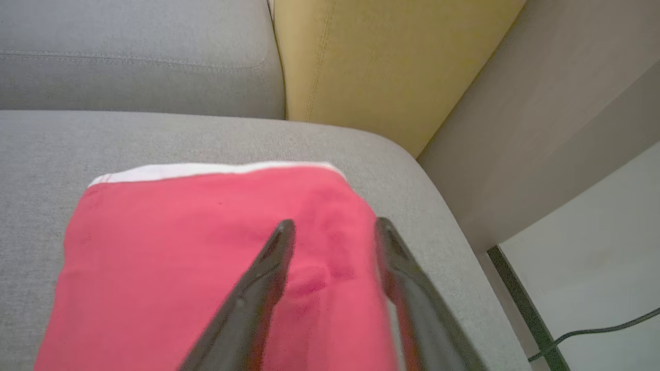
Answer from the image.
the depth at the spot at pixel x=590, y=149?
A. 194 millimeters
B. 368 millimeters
B.

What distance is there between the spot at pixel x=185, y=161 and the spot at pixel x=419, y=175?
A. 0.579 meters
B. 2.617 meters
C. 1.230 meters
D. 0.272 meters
D.

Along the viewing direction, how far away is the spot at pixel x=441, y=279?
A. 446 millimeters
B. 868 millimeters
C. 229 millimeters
C.

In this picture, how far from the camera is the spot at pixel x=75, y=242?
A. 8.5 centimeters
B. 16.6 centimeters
B.

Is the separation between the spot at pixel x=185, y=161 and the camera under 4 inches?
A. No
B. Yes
A.

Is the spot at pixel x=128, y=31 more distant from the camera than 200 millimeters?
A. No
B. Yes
B.

